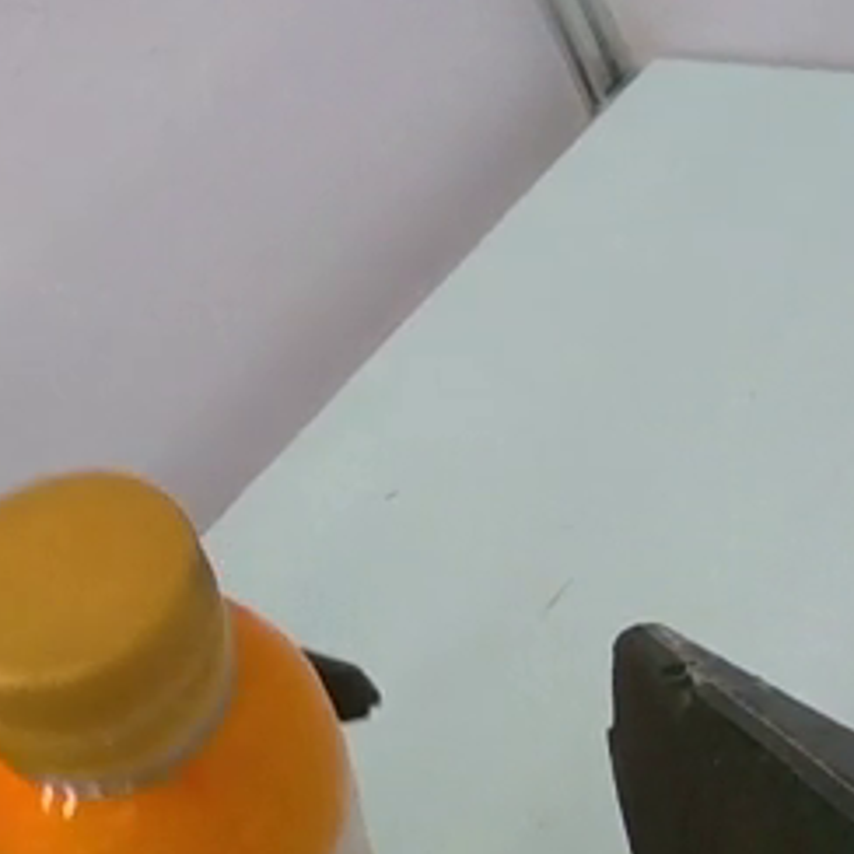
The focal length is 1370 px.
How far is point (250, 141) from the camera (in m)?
0.852
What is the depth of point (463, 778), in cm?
63.1
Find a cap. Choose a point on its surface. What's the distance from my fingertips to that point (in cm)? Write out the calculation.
Where the fingertips would meet: at (228, 657), depth ≈ 14.9 cm
Cap: at (78, 624), depth ≈ 17.9 cm
Ahead = object depth - fingertip depth = 17.9 - 14.9 = 3.0 cm
Right of the fingertips ≈ -2.0 cm
Down from the fingertips ≈ -0.1 cm
Straight-line distance = √(ahead² + right² + down²) = √(3.0² + (-2.0)² + (-0.1)²) = 3.6 cm
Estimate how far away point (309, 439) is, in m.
0.861
